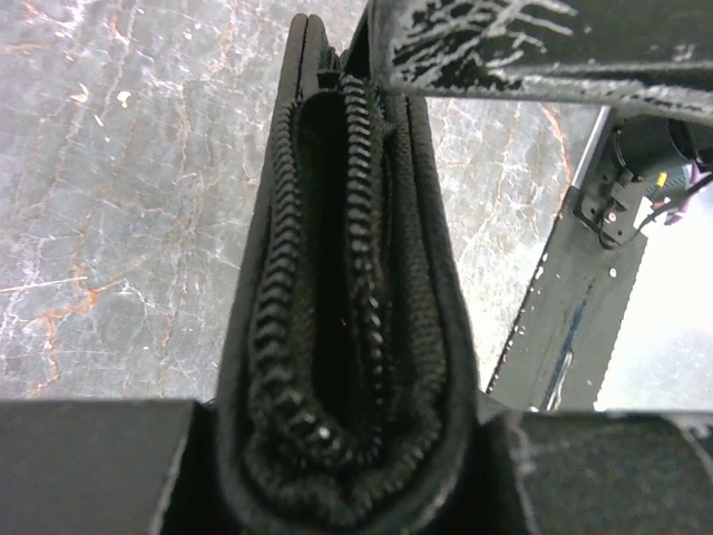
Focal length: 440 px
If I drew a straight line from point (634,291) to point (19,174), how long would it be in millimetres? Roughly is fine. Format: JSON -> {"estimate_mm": 527}
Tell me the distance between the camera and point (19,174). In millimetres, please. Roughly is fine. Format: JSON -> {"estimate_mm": 265}
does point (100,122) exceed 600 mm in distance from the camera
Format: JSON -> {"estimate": false}
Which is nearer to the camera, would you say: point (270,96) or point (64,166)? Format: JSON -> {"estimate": "point (64,166)"}
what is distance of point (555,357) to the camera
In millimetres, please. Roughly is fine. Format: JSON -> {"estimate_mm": 399}
